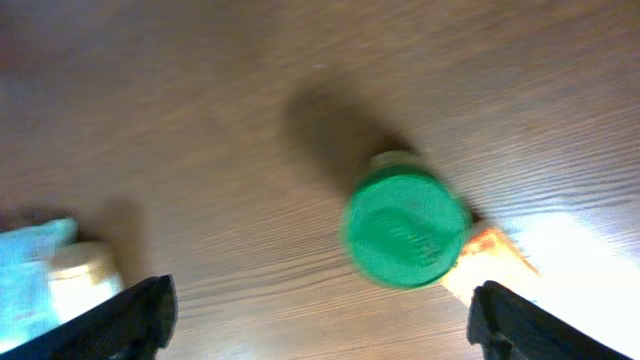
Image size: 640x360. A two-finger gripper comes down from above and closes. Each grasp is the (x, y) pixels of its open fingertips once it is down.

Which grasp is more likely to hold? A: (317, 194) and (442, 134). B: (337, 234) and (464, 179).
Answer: B

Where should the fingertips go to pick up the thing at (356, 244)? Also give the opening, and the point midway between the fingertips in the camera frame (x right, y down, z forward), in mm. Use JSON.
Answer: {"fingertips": [[334, 226], [476, 209]], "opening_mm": 87, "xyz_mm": [53, 24, 202]}

